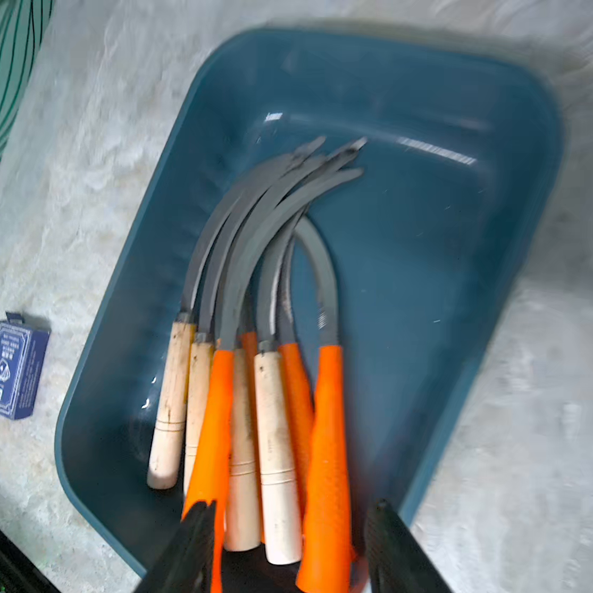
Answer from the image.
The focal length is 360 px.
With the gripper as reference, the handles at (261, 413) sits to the left.
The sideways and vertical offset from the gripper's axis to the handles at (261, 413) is 0.017m to the left and 0.085m down.
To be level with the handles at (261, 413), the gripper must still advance 0.138m.
